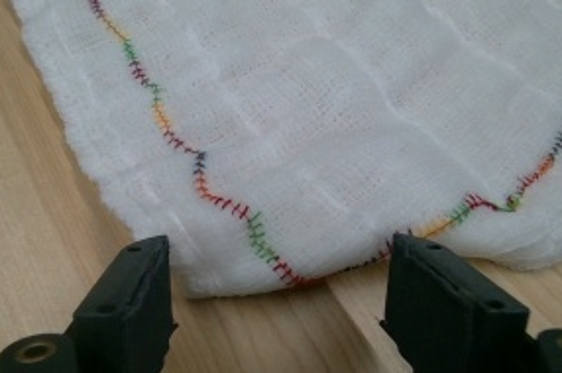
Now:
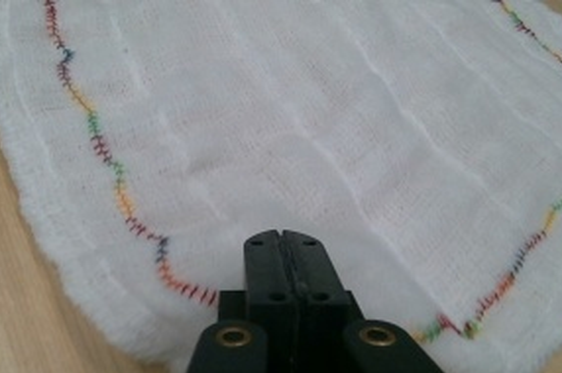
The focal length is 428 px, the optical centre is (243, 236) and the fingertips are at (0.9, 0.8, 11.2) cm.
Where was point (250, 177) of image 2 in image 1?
[277, 80]
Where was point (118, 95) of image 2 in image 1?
[148, 16]
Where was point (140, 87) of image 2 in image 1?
[166, 4]
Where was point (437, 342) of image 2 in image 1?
[466, 222]
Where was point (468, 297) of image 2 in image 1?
[508, 175]
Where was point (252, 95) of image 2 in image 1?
[272, 2]
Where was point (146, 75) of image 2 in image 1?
out of view
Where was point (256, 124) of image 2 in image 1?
[279, 30]
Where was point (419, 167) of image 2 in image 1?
[448, 59]
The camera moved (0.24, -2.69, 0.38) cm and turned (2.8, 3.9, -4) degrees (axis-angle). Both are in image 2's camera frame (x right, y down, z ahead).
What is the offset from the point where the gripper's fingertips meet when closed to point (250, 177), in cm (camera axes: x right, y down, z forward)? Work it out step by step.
Same point in image 1: (277, 80)
Lens distortion: small
Corrected for the turn = (277, 80) rotated by (-2.8, -3.9, 4) degrees = (257, 106)
Shift in y = 106 - 177 = -71 px
Pixels from centre = 106 - 236 = -130 px
Depth = (focal length * move down - pixels from centre * move ahead) / shift = (428 * (-2.69) - (-130) * 0.38) / (-71) = (-1151.32 - (-49.4)) / (-71) = -1101.92 / (-71) = 15.5 cm
Right of the camera = (x - centre x) * depth / focal length = (250 - 243) * 15.5 / 428 = 0.3 cm
Down from the camera = (y - centre y) * depth / focal length = (177 - 236) * 15.5 / 428 = -2.1 cm
Offset = (right, down, depth) - fingertips = (0.3, -2.1, 15.5) - (0.9, 0.8, 11.2) = (-0.6, -2.9, 4.3) cm
Is that point where the fingertips would close? no
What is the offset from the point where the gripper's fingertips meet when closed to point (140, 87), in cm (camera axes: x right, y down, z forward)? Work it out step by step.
Same point in image 1: (166, 4)
Lens distortion: small
Corrected for the turn = (166, 4) rotated by (-2.8, -3.9, 4) degrees = (153, 22)
Shift in y = 22 - 87 = -65 px
Pixels from centre = 22 - 236 = -214 px
Depth = (focal length * move down - pixels from centre * move ahead) / shift = (428 * (-2.69) - (-214) * 0.38) / (-65) = (-1151.32 - (-81.32)) / (-65) = -1070 / (-65) = 16.5 cm
Right of the camera = (x - centre x) * depth / focal length = (140 - 243) * 16.5 / 428 = -4.0 cm
Down from the camera = (y - centre y) * depth / focal length = (87 - 236) * 16.5 / 428 = -5.7 cm
Offset = (right, down, depth) - fingertips = (-4.0, -5.7, 16.5) - (0.9, 0.8, 11.2) = (-4.9, -6.5, 5.3) cm
Is that point where the fingertips would close? no
